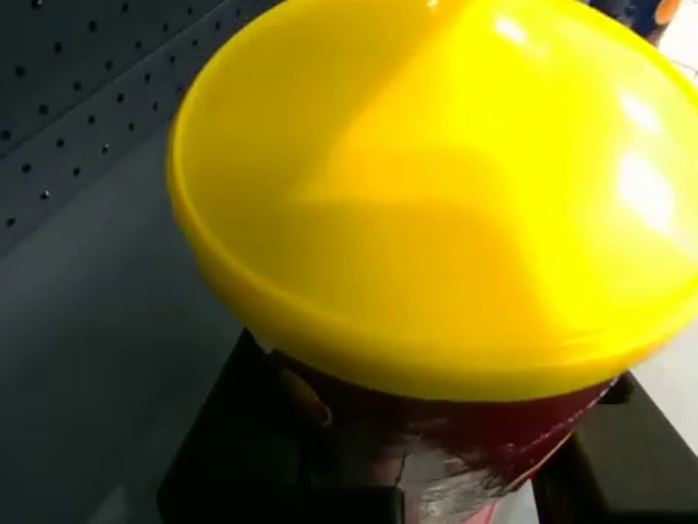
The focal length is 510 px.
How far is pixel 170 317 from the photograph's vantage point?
0.955 ft

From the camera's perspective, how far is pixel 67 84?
31.0cm

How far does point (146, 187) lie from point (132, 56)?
0.287ft

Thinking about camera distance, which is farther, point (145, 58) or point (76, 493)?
point (145, 58)

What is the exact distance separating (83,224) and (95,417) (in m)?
0.128

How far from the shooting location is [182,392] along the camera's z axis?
267mm

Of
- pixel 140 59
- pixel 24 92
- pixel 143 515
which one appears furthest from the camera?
pixel 140 59

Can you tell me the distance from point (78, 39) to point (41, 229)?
0.384 feet

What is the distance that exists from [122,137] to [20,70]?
0.078 m

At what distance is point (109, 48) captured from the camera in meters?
0.328

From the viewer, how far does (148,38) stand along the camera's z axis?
1.151 feet

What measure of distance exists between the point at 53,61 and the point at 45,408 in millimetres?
193

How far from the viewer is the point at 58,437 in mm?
256

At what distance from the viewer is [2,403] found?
26.6 centimetres

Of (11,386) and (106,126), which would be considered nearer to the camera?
(11,386)

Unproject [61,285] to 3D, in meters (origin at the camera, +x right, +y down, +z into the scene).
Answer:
(-0.169, 0.014, 0.304)

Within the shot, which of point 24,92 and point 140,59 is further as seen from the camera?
point 140,59

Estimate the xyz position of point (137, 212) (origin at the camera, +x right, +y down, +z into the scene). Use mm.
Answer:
(-136, -32, 334)

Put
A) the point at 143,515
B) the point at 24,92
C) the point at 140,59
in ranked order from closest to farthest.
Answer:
1. the point at 143,515
2. the point at 24,92
3. the point at 140,59

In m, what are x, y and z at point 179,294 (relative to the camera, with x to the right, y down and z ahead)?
(-0.098, 0.019, 0.300)

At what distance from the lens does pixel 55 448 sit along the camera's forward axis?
9.98 inches

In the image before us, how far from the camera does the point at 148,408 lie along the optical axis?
0.264m

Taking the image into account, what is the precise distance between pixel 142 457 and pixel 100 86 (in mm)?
232
